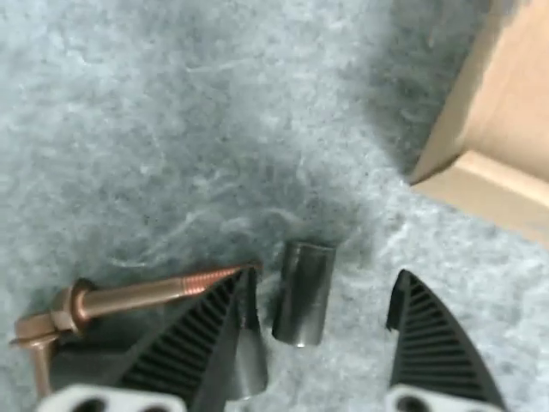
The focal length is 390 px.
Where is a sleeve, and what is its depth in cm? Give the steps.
Location: (304, 293)
Opposite edges: (294, 345), (311, 243)
Size in pixels = sqrt((311 - 294)^2 + (345 - 243)^2) = 103 px
Real size ≈ 3.4 cm
Depth = focal length * real size / size in pixels = 390 * 3.4 / 103 = 12.9 cm
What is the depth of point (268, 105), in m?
0.149
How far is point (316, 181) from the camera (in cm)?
14.5
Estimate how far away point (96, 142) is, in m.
0.154
